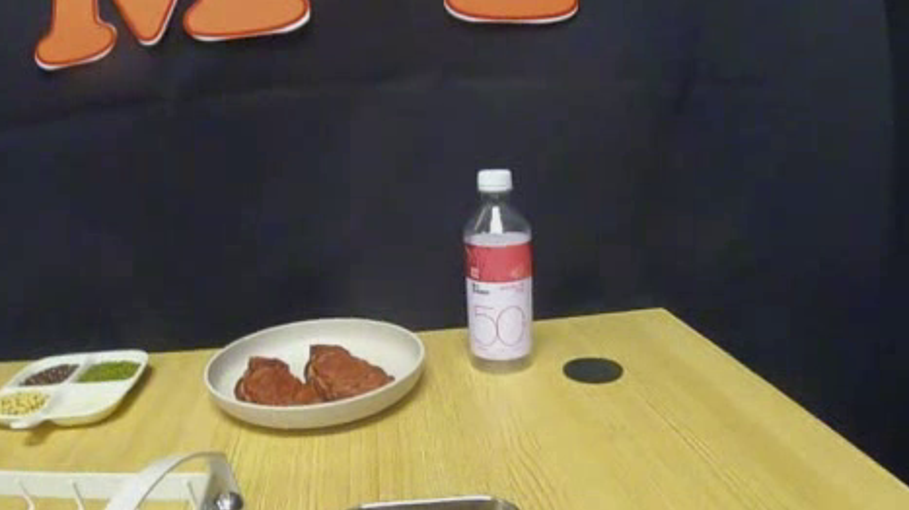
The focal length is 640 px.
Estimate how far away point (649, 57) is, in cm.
65.6
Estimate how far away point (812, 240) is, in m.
0.740
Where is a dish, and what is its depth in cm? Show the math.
Location: (382, 343)
Edges: (208, 386), (422, 362)
Size in pixels = √((422 - 208)² + (386 - 362)²) = 215 px
Physical size ≈ 19.1 cm
Depth = focal length × physical size / size in pixels = 640 × 19.1 / 215 = 56.9 cm
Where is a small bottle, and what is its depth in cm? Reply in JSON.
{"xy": [495, 230], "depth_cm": 52.7}
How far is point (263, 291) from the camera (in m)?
0.723
